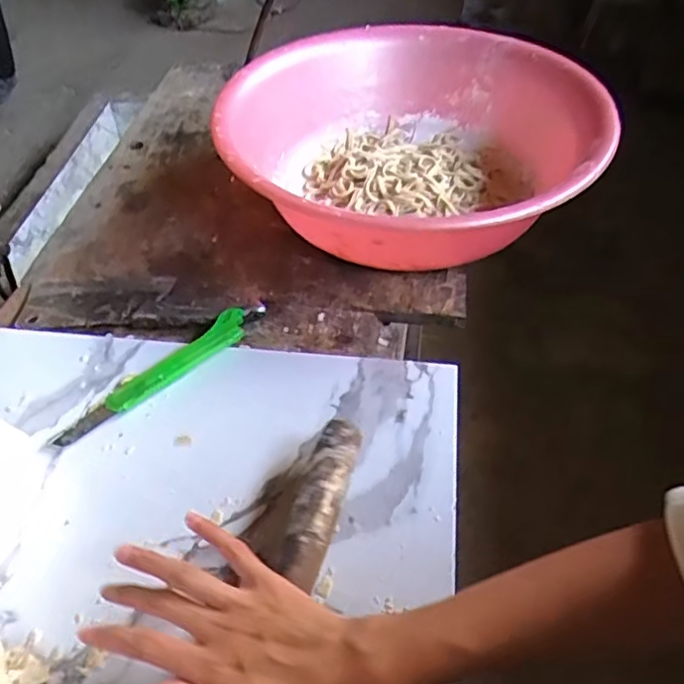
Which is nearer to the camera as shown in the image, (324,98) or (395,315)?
(395,315)

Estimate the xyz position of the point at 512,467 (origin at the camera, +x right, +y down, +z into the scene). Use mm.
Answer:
(383, 283, 1411)

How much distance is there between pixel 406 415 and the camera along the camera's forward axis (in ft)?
1.707

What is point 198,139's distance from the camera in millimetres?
850

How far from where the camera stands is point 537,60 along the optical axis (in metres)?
0.733

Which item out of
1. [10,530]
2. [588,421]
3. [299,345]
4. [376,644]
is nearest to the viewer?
[376,644]

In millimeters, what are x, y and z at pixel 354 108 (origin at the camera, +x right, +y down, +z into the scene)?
(16, -301, 807)

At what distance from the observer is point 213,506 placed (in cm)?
47.1

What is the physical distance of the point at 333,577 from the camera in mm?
430

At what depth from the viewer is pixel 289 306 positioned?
0.628 meters

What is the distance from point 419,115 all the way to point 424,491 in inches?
21.60

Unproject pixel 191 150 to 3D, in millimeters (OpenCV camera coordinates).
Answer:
(-202, -258, 843)

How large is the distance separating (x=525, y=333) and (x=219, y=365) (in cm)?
137.5

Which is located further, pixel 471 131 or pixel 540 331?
pixel 540 331

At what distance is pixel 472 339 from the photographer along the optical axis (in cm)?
178.9

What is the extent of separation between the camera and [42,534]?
457 mm

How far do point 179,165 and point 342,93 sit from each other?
0.231 metres

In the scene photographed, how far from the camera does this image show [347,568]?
434 millimetres

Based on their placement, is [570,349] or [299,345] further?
[570,349]

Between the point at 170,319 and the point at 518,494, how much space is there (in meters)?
1.057

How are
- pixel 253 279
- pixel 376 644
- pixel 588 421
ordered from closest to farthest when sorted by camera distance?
pixel 376 644 → pixel 253 279 → pixel 588 421

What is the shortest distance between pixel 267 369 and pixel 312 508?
0.168 meters

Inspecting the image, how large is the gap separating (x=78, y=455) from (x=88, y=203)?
37.7 cm
